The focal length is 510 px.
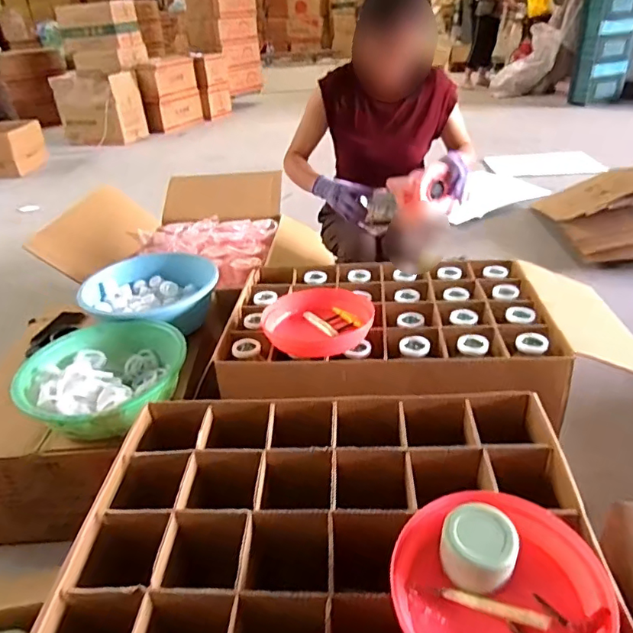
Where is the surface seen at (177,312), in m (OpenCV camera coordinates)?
(-0.354, -0.010, 1.299)

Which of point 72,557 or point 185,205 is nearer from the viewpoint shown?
point 72,557

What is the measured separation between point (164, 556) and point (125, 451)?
20.7cm

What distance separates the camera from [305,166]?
62.32 inches

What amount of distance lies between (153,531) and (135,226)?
1.316 meters

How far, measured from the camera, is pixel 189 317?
131.9cm

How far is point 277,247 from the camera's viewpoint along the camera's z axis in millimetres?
1757

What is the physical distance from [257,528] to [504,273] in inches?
35.22

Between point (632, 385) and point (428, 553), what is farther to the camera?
point (632, 385)

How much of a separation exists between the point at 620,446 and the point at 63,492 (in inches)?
55.93

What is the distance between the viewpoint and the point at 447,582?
0.594m

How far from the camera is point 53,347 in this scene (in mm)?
1137

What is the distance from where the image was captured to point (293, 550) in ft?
2.282

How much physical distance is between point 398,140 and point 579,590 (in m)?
1.277

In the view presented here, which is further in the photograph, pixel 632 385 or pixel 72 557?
pixel 632 385

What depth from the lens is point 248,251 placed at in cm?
181.9

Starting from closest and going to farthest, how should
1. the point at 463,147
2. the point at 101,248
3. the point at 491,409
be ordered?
the point at 491,409, the point at 463,147, the point at 101,248

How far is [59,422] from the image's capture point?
940 millimetres

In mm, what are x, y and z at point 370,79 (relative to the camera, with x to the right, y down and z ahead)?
(154, -675, 1458)

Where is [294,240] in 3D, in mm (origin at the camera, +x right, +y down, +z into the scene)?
(-74, -256, 1708)

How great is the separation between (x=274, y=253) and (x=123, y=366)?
71.0 centimetres

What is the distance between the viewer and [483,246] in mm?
2531

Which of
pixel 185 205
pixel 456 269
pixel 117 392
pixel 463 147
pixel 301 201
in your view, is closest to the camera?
pixel 117 392
